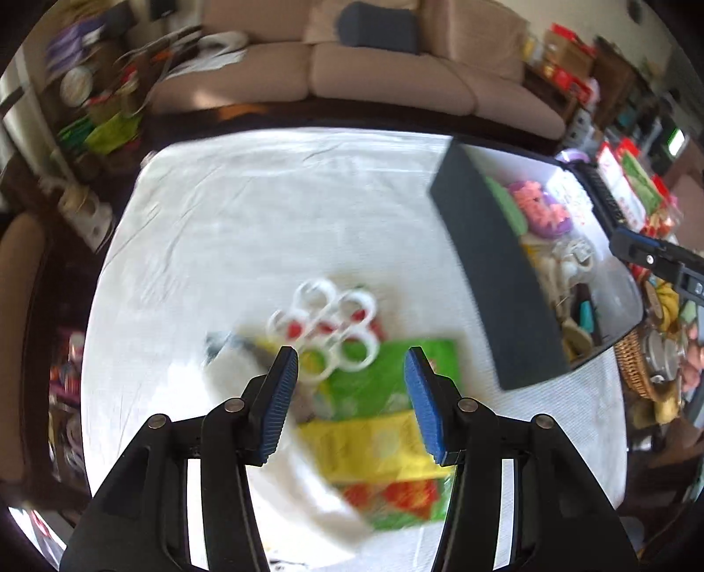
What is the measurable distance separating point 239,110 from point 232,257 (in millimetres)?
808

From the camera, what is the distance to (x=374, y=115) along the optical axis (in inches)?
34.48

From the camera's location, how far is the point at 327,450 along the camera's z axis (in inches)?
8.48

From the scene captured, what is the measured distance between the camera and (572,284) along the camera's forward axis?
0.969ft

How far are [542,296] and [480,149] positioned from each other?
258mm

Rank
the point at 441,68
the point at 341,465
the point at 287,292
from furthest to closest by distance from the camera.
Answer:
the point at 441,68, the point at 287,292, the point at 341,465

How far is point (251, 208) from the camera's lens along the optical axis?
0.367m

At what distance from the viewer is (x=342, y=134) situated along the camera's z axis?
0.452 metres

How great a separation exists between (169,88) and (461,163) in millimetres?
1001

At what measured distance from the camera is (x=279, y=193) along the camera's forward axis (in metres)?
0.385

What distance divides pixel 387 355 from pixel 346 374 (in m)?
0.049

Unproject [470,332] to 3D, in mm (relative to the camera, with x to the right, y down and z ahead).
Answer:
(151, 61, 316)

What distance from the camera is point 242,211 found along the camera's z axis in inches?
14.25

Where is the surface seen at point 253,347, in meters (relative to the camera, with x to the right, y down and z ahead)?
(-0.103, 0.067, 0.270)

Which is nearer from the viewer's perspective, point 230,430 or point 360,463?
point 230,430

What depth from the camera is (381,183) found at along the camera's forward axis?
418mm

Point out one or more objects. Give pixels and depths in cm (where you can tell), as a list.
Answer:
- green packet [396, 374]: 27.9 cm
- dark storage box [493, 273]: 28.7 cm
- wicker basket [634, 370]
- yellow packet [379, 445]: 22.4 cm

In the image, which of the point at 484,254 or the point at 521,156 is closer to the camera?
the point at 484,254
